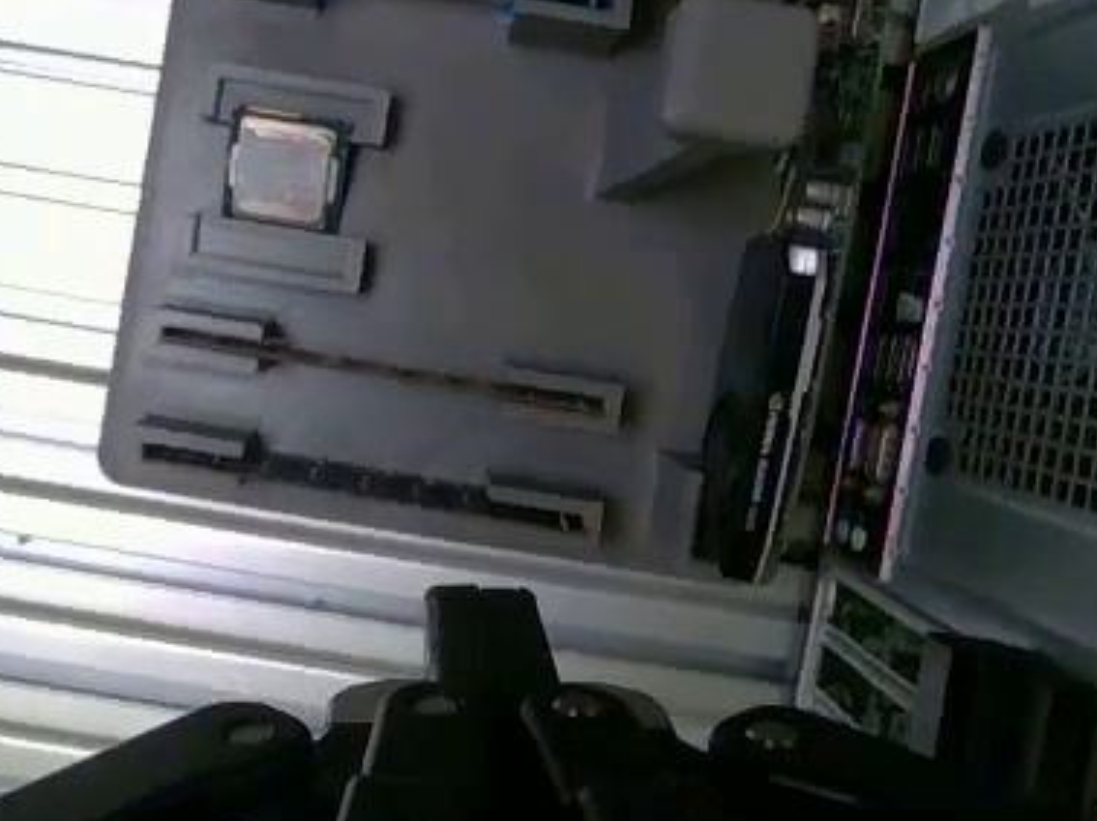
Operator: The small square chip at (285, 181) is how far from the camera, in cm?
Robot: 35.7 cm
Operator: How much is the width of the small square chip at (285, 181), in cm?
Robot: 3.5 cm
